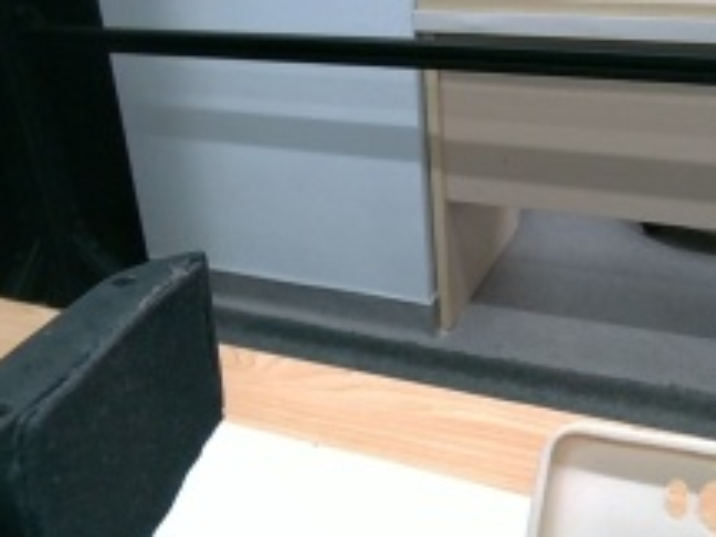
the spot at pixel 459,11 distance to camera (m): 1.27
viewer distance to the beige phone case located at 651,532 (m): 0.23
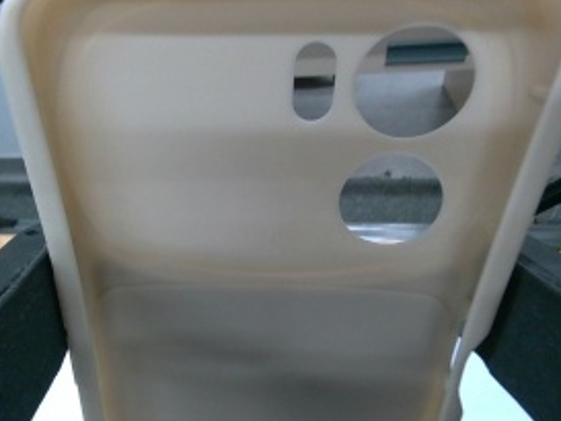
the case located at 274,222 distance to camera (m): 0.07
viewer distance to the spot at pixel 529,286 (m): 0.08
